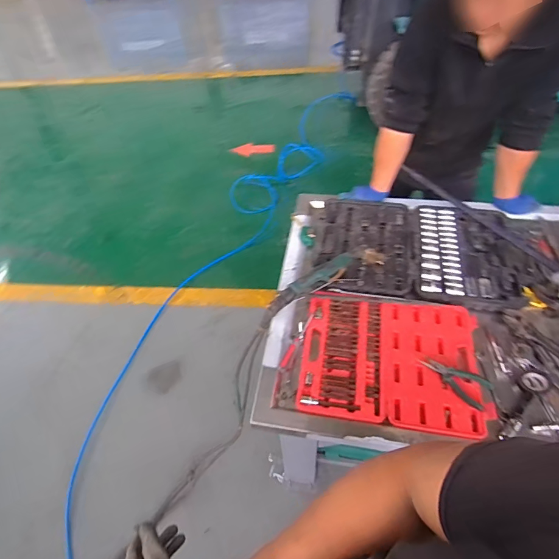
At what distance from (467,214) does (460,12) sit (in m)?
0.471

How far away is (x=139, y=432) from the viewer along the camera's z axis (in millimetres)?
1412

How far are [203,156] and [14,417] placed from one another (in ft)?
5.883

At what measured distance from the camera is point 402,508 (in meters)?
0.404

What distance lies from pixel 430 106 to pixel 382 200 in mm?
279

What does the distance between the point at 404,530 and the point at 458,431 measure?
40.2 centimetres

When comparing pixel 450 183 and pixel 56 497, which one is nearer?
pixel 450 183

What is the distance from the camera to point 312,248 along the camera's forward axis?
109.0 centimetres

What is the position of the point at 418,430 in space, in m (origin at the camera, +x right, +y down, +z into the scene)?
(0.265, 0.290, 0.749)

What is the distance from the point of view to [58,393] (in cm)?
172.1

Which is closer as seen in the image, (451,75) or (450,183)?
(451,75)

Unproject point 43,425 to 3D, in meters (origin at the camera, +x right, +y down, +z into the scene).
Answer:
(-1.041, 0.646, 1.637)

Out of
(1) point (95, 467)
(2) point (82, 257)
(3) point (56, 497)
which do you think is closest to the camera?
(1) point (95, 467)

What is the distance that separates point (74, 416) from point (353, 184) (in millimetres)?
1918

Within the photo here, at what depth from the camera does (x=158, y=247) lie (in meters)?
2.239

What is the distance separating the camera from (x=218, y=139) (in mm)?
2581

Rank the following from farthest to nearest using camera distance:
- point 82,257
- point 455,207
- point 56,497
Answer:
point 82,257 > point 56,497 > point 455,207

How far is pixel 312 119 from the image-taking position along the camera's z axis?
2.350 metres

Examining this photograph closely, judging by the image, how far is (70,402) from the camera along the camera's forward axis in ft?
5.680

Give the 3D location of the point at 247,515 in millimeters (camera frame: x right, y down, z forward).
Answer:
(-101, 741, 1193)

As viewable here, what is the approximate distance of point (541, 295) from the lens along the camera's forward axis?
888 mm

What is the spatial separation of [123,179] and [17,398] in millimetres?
1335

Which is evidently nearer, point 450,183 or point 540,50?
point 540,50
